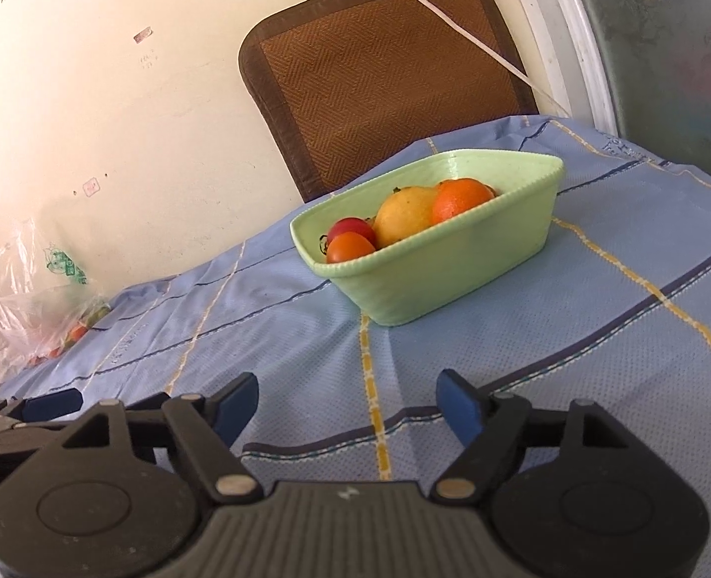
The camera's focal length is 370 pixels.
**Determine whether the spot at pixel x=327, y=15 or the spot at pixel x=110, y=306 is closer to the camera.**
The spot at pixel x=327, y=15

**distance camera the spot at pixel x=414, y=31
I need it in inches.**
16.5 inches

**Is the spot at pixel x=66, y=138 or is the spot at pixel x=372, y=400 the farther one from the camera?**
The spot at pixel x=66, y=138

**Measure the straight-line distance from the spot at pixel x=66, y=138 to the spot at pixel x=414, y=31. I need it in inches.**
22.6 inches

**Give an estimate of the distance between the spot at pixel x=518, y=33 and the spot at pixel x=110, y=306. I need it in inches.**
32.5 inches

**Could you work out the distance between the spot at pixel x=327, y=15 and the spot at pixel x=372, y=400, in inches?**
18.5 inches

